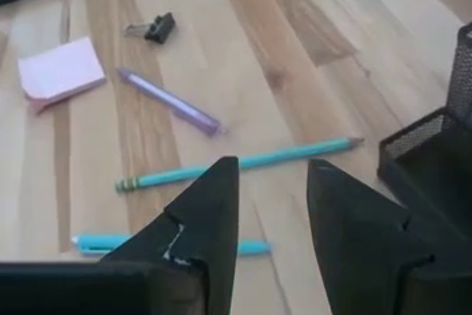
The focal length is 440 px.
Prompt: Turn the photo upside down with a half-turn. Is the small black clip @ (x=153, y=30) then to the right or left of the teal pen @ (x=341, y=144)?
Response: Right.

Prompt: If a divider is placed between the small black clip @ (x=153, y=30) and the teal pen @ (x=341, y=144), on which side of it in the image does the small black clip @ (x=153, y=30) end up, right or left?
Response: Left.

